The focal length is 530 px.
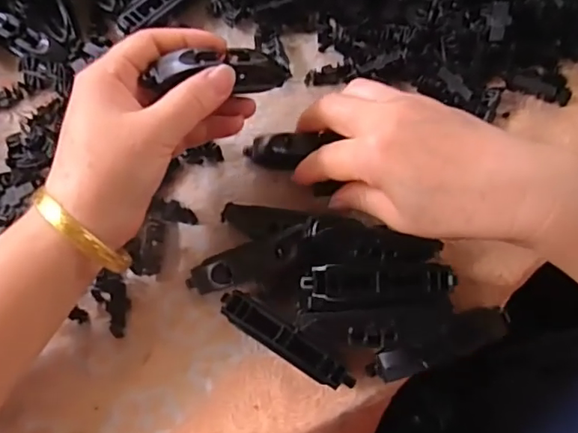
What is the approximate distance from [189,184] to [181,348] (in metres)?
0.100

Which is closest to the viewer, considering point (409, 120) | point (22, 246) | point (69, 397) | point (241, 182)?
point (22, 246)

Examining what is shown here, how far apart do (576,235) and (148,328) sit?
224mm

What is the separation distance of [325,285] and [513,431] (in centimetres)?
23.1

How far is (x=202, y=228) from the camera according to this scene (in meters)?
0.322

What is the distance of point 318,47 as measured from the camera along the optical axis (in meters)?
0.360

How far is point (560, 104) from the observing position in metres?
0.341

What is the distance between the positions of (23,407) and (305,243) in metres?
0.177

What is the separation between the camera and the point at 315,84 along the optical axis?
0.353m

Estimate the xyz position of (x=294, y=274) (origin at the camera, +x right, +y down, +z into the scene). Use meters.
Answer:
(0.003, 0.031, 0.288)

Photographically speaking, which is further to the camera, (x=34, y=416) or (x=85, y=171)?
(x=34, y=416)

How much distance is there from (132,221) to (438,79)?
0.206 metres

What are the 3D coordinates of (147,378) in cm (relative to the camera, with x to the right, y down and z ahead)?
(-7.9, 9.0, 29.2)

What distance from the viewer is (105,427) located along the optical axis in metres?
0.283

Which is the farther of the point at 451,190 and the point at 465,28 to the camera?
the point at 465,28

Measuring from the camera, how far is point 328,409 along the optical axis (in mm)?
287

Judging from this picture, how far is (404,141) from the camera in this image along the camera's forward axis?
0.255 metres

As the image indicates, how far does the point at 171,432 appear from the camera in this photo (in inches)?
11.10

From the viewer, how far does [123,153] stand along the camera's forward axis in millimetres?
237

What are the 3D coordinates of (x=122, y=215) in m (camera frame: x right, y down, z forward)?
(-0.078, 0.000, 0.248)

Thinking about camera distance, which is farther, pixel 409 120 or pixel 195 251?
pixel 195 251

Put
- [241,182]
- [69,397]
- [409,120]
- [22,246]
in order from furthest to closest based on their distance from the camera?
[241,182], [69,397], [409,120], [22,246]

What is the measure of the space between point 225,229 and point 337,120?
9.4cm
